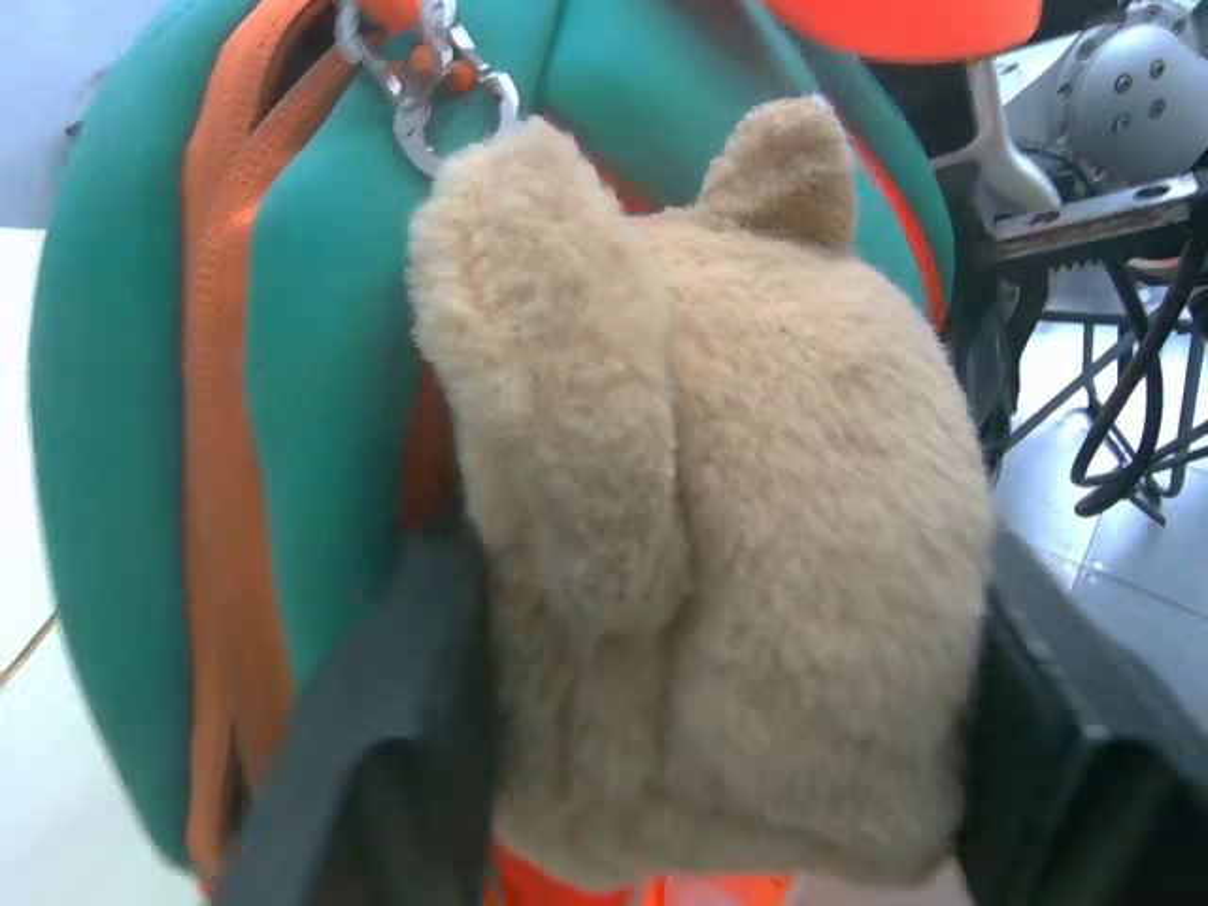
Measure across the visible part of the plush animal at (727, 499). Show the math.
Physical span ≈ 5.0 cm
Opposite edges: (480, 540), (979, 458)
Span in the image = √((979 - 480)² + (540 - 458)²) = 506 px
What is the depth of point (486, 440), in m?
0.067
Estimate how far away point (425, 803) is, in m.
0.064
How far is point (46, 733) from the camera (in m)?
0.277
